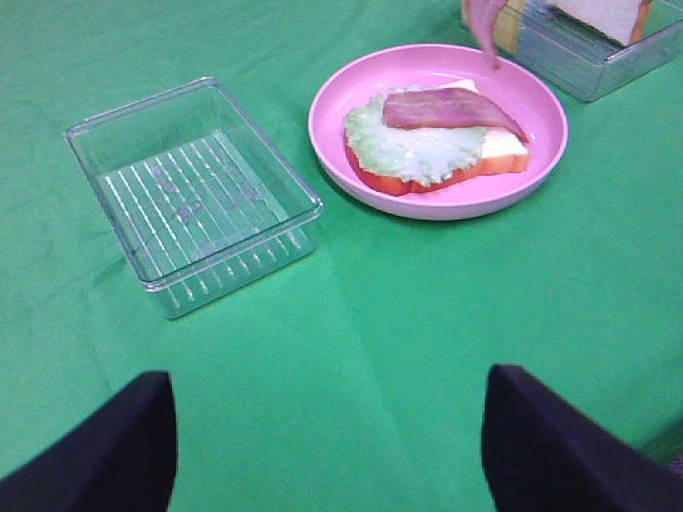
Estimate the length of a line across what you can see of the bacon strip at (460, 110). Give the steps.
Actual size ≈ 10.3 cm
Opposite edges: (385, 103), (508, 116)
Size in the image = sqrt((508 - 385)^2 + (116 - 103)^2) = 124 px
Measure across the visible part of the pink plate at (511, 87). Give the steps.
Actual size ≈ 20.6 cm
Opposite edges: (309, 132), (566, 132)
Size in the image = 566 - 309 = 257 px
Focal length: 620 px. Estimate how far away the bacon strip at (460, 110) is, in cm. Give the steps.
Distance = focal length * actual size / size in the image = 620 * 10.3 / 124 = 51.5 cm
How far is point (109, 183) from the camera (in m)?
0.53
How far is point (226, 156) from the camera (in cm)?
54.0
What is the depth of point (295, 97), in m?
0.59
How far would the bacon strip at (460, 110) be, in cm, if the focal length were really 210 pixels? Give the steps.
Distance = focal length * actual size / size in the image = 210 * 10.3 / 124 = 17.4 cm
